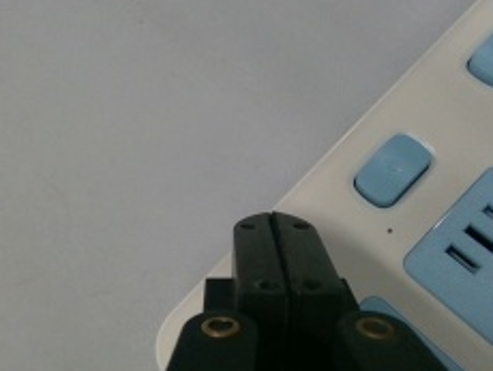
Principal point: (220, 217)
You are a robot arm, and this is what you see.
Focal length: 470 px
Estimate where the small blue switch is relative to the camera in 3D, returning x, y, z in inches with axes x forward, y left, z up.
[4.3, -1.6, 0.4]

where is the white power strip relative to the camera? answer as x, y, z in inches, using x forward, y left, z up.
[4.3, -2.2, 0.4]

